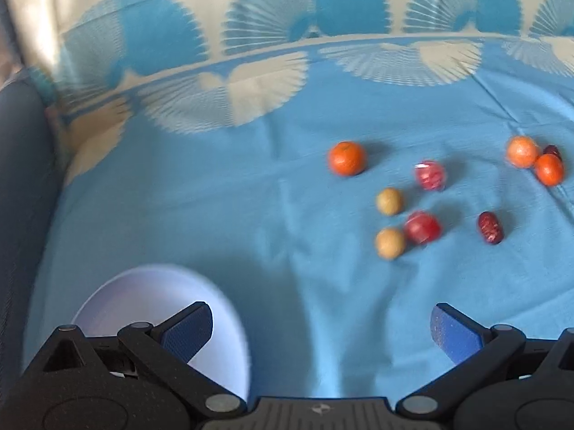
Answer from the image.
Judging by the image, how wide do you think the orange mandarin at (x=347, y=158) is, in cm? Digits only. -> 4.0
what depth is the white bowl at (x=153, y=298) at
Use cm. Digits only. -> 27.8
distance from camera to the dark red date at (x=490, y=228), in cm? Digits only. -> 28.8
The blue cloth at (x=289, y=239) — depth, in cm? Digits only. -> 31.9
